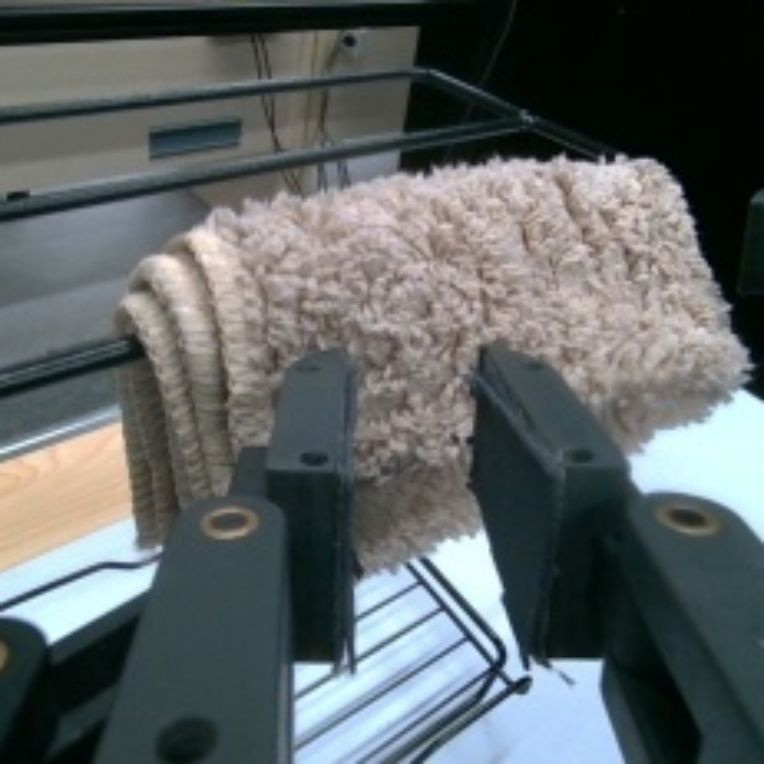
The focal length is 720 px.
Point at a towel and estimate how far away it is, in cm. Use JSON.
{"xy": [431, 282], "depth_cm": 12.9}
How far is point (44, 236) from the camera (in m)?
1.825
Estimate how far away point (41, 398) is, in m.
1.393
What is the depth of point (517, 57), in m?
1.376
